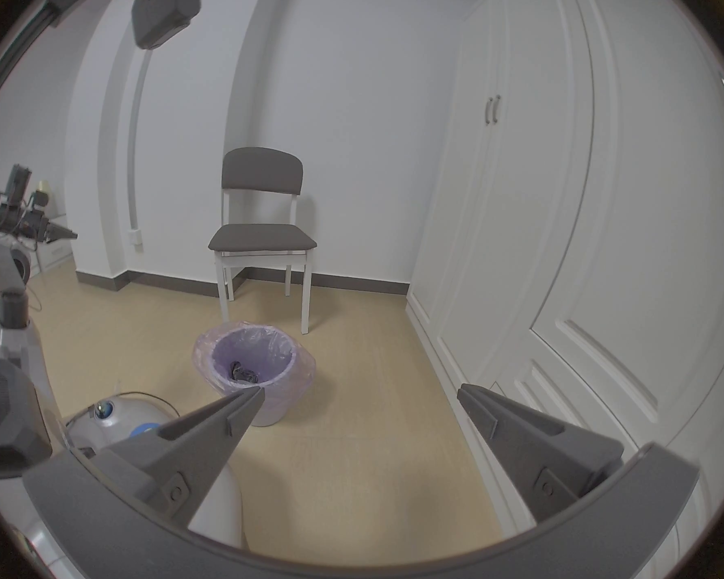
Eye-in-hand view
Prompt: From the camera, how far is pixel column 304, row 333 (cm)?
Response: 96 centimeters.

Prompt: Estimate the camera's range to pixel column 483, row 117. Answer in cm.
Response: 58 centimeters.

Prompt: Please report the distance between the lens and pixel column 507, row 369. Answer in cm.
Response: 47 centimeters.

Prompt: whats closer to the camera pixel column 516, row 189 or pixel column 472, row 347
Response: Pixel column 516, row 189.

